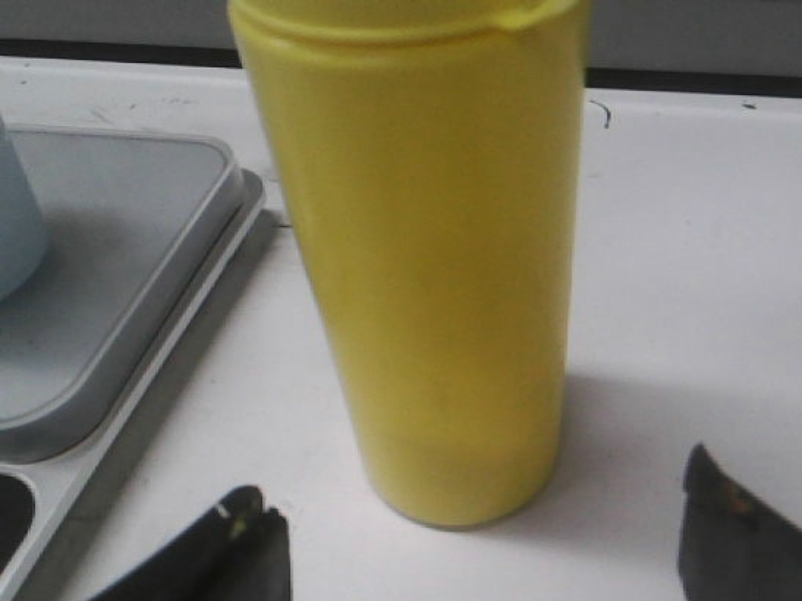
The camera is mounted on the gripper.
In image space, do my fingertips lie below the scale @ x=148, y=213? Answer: Yes.
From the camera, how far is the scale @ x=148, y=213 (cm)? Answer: Roughly 26.1 centimetres.
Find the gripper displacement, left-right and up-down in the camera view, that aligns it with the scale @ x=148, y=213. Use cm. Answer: Left 11.8 centimetres / up 2.0 centimetres.
